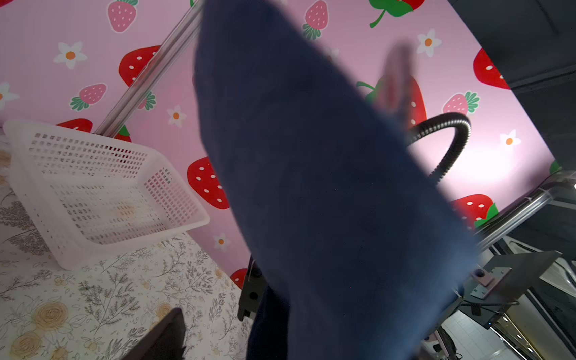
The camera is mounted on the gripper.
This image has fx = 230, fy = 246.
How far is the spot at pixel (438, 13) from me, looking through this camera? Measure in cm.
approx. 62.2 centimeters
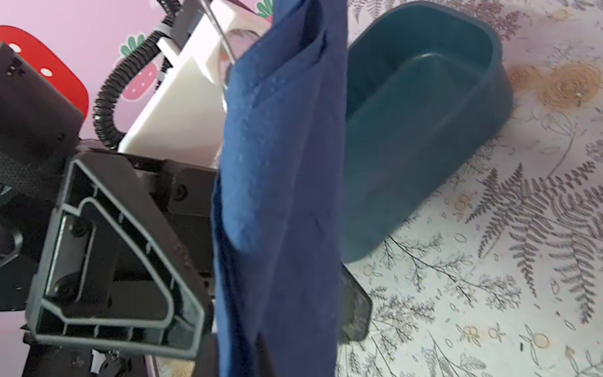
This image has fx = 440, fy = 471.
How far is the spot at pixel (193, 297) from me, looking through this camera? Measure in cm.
approx. 12.9 centimeters
